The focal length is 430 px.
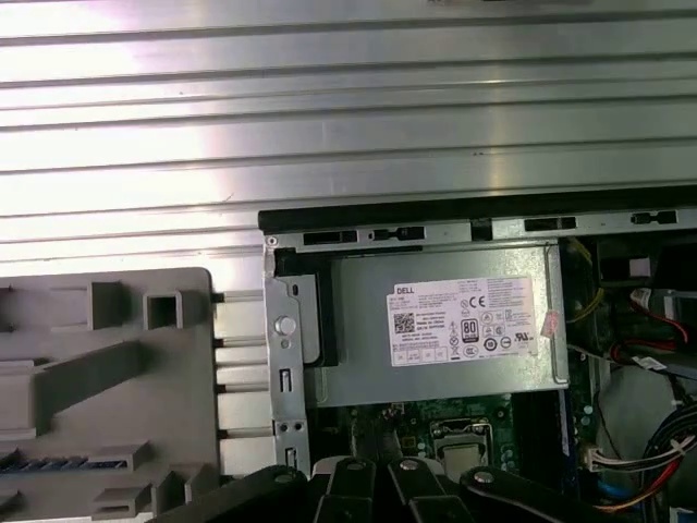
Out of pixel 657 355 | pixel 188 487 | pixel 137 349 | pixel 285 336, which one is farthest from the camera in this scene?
pixel 137 349

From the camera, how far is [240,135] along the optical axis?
383mm

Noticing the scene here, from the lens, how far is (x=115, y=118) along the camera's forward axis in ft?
1.252

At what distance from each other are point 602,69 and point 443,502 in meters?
0.433

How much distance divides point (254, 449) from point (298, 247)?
0.789 ft

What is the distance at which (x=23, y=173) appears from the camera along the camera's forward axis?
0.379m

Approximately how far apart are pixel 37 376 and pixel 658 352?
0.405m

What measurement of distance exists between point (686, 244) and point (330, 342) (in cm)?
24.6

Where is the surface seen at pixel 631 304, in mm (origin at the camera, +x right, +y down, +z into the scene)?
(214, 28, 321)

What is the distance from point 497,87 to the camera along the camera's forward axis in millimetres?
388

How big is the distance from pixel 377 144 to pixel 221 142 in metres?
0.138

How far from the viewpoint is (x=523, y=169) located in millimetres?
386

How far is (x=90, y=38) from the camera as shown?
1.259 ft

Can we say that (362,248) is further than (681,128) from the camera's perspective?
No

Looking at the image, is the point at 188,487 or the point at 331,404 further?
the point at 188,487

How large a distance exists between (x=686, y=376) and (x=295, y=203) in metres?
0.313

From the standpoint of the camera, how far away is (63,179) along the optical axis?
0.379 metres

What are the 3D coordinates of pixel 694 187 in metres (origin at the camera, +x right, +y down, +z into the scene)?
(0.181, -0.041, 0.223)

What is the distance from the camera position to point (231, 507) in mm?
91

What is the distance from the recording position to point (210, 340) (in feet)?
1.223

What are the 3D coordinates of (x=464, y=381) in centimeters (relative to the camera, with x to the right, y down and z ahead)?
(6.1, 6.0, 22.5)

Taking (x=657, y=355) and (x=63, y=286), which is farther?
(x=63, y=286)

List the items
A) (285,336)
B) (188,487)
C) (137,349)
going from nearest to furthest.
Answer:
(285,336) < (188,487) < (137,349)
